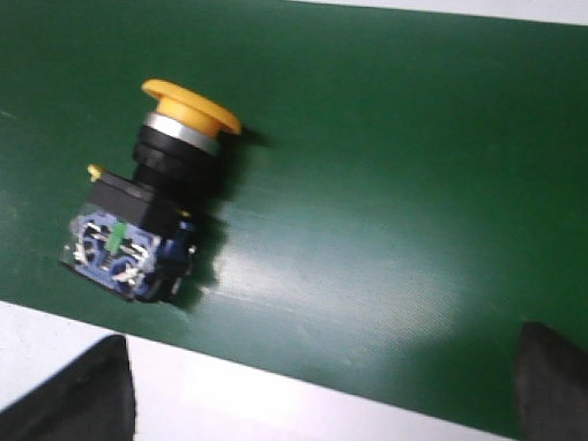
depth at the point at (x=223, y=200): 232 millimetres
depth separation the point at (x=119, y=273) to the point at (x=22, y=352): 92 millimetres
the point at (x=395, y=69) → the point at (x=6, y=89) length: 177 millimetres
